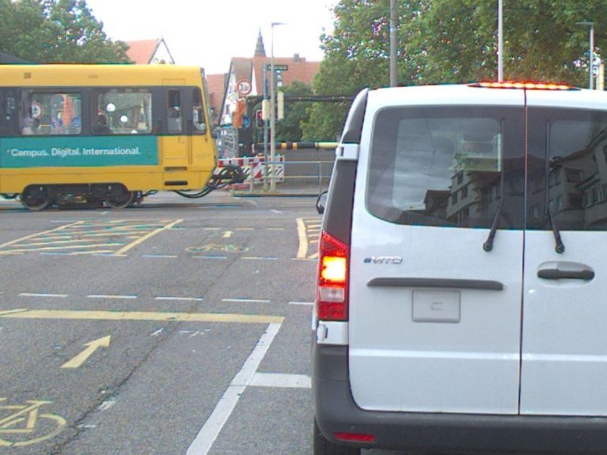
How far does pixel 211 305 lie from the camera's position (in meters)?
13.0

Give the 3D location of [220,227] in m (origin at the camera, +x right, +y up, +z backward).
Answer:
(-1.59, 0.01, -24.90)

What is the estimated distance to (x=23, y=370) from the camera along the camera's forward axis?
938 cm

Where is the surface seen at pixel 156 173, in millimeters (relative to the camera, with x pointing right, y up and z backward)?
(-3628, 1303, -32115)

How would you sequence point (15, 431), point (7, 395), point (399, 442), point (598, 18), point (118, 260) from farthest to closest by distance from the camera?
1. point (598, 18)
2. point (118, 260)
3. point (7, 395)
4. point (15, 431)
5. point (399, 442)

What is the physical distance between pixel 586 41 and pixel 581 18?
722 centimetres

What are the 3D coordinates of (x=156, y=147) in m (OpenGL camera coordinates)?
(-3.61, 1.91, -32.03)

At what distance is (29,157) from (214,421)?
82.3 feet

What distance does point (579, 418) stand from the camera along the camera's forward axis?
538 centimetres

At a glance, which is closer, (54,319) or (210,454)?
(210,454)

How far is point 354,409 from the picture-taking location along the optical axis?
547 cm

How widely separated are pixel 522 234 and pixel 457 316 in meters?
0.44

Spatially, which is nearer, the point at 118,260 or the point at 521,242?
the point at 521,242

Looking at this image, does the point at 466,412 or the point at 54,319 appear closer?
the point at 466,412

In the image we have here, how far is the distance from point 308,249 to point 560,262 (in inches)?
558

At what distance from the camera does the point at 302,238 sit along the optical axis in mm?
21731

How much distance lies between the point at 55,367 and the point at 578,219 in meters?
5.35

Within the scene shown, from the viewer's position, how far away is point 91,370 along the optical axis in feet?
30.7

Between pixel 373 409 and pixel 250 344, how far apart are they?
5097mm

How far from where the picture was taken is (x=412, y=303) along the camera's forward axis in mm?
5464

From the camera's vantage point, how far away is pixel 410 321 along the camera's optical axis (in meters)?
5.40

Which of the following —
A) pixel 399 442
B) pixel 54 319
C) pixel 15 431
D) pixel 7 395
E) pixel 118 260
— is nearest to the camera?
pixel 399 442

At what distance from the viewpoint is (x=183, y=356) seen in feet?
32.9
